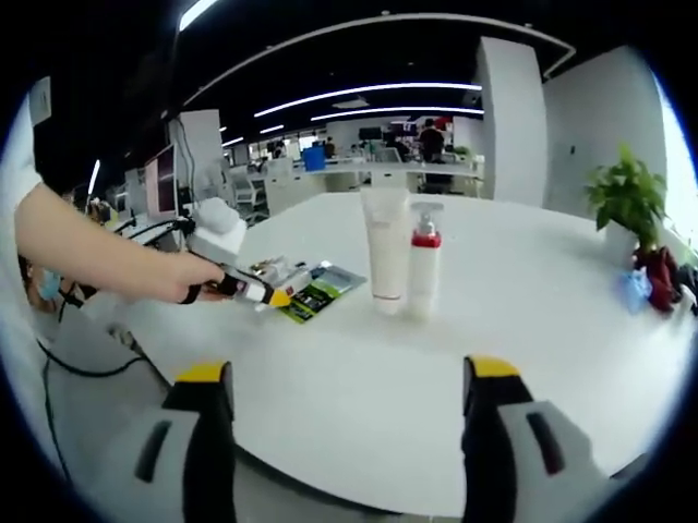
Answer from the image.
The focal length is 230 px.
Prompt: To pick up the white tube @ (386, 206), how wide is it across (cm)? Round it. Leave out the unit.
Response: 5

